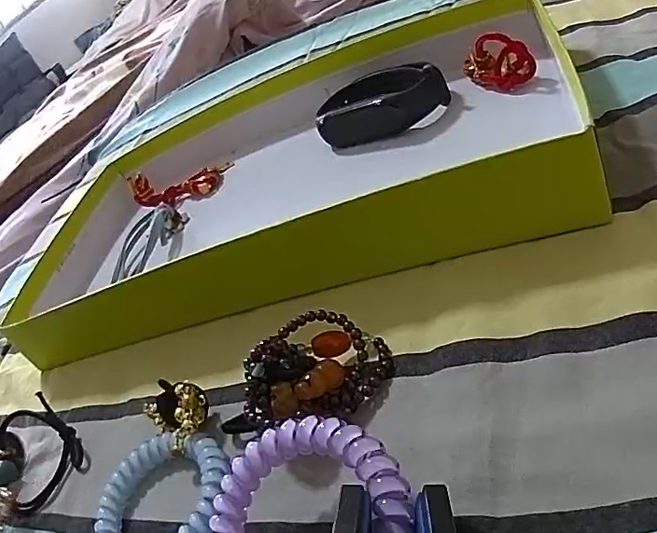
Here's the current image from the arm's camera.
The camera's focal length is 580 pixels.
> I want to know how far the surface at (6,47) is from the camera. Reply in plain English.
Measured from the camera, the surface at (6,47) is 234.0cm away.
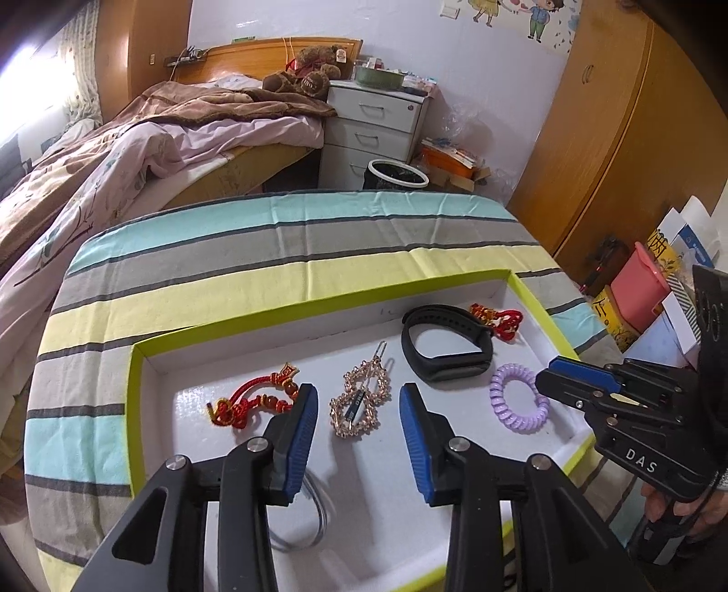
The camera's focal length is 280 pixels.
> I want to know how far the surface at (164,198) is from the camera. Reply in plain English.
Measured from the camera, the surface at (164,198) is 49.3cm away.
